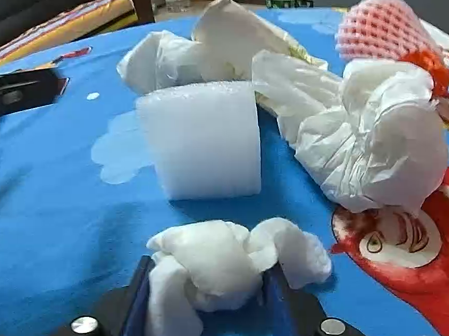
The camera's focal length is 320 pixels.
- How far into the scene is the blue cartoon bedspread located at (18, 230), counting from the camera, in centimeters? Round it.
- Roughly 17 centimeters.
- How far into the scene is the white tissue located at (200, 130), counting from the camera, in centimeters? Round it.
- Roughly 14 centimeters.
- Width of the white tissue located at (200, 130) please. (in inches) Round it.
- Approximately 2 inches.
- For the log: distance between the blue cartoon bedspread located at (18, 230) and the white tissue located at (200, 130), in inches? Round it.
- I'd say 5 inches.
